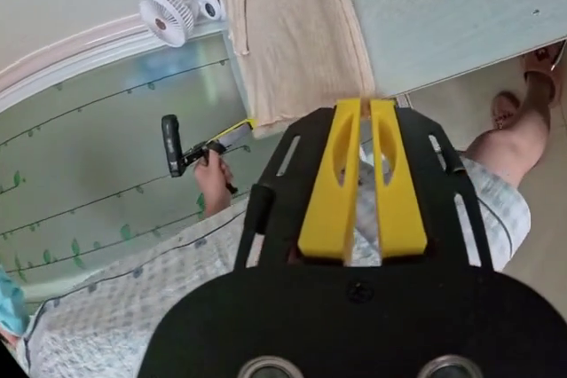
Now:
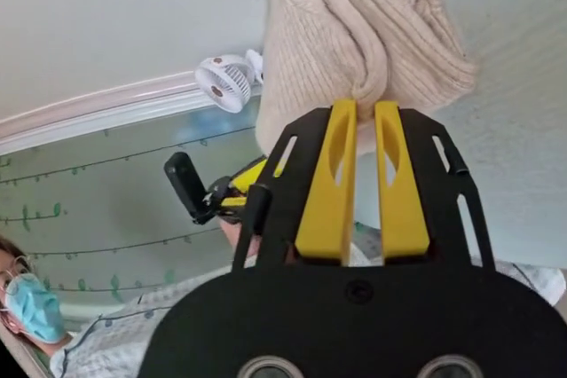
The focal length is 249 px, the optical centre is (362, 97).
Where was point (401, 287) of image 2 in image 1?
on the gripper
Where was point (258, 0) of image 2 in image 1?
out of view
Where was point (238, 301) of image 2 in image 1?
on the gripper
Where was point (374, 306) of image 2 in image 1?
on the gripper
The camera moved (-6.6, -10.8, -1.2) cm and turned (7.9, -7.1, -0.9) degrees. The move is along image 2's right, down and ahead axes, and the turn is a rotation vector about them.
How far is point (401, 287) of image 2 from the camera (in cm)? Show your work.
Match in image 1: it moves with the camera, so can't triangulate
Depth by eye ~ 4.4 cm
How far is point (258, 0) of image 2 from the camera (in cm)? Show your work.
Match in image 1: out of view, so can't triangulate
Depth by eye ~ 56.0 cm
